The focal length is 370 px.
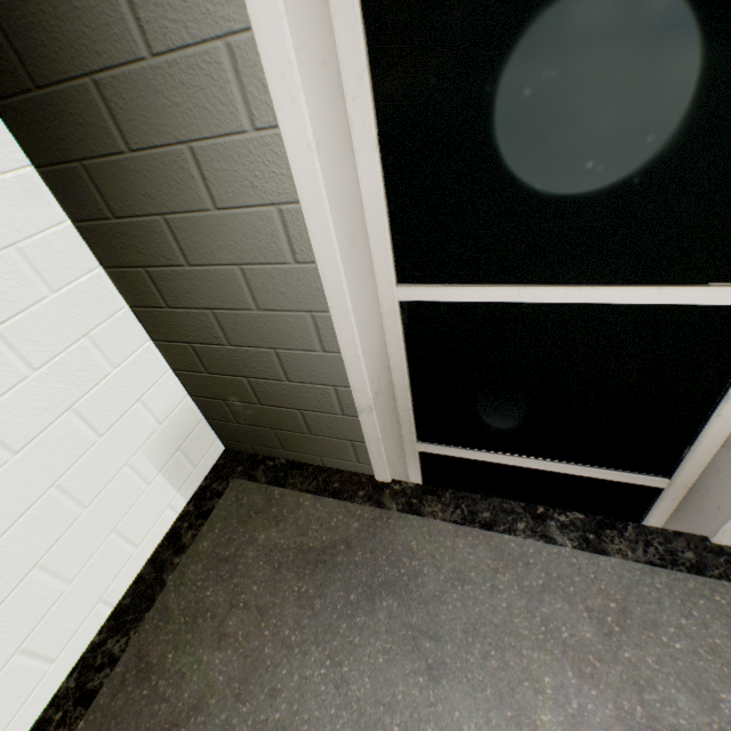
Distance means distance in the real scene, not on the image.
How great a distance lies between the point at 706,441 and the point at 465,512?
0.87 meters

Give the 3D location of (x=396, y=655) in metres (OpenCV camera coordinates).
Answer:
(0.10, 0.96, 1.21)

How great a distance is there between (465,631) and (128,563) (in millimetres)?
1358

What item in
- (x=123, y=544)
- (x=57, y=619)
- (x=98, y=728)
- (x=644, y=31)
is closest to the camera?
(x=644, y=31)

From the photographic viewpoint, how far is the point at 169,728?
1164 millimetres

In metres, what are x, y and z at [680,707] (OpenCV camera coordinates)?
(0.87, 0.95, 1.01)

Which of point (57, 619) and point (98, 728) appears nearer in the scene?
point (98, 728)

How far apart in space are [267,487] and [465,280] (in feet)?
4.37

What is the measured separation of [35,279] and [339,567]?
145 cm

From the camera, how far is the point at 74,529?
4.31 ft

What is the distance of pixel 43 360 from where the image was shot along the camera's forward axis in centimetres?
119

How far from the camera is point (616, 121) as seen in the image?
797mm

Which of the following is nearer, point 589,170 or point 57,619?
point 589,170

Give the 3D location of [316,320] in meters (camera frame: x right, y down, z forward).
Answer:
(-0.16, -0.15, 1.19)

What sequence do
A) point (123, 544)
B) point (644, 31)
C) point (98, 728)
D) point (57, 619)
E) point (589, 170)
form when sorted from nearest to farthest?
point (644, 31)
point (589, 170)
point (98, 728)
point (57, 619)
point (123, 544)

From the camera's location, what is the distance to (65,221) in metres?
1.22

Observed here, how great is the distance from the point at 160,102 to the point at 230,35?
0.84ft

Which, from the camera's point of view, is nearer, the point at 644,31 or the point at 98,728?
the point at 644,31

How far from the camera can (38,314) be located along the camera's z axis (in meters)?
1.16

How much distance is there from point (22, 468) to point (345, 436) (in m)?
1.09

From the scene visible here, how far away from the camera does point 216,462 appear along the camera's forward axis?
1.96 metres

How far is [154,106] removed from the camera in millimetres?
889

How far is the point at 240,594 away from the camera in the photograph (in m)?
1.43
